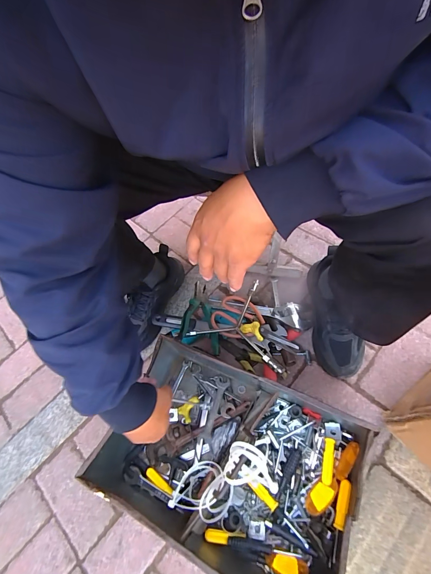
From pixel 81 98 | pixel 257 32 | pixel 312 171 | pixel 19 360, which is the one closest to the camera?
pixel 257 32

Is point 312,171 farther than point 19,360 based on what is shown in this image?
No

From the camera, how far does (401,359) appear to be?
63.7 centimetres

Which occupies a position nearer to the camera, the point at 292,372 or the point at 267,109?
the point at 267,109

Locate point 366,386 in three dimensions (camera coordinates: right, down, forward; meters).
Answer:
(0.322, 0.212, 0.622)

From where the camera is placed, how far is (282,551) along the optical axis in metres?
0.48

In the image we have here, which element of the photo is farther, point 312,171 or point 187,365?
point 187,365

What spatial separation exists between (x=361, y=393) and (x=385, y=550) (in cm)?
25.1

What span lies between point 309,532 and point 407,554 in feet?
0.53

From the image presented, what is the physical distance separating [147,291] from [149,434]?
0.35 meters

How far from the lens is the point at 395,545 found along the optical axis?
48.5 cm

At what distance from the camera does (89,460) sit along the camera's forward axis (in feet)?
1.56

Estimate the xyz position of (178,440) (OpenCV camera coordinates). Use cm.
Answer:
(-7.6, 31.2, 59.4)

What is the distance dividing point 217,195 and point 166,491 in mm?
551

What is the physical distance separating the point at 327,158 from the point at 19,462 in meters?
0.83

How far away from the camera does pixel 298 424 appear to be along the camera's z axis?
22.37 inches

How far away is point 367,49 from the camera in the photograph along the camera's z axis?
0.17 meters

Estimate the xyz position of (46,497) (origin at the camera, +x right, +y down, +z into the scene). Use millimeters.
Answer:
(-350, 437, 606)

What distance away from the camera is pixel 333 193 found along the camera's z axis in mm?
249

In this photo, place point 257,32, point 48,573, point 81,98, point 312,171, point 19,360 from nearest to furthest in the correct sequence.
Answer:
point 257,32 < point 81,98 < point 312,171 < point 48,573 < point 19,360

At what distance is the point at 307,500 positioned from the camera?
1.658 ft

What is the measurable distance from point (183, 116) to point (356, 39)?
12.2 centimetres

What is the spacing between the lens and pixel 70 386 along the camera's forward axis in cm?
34.3
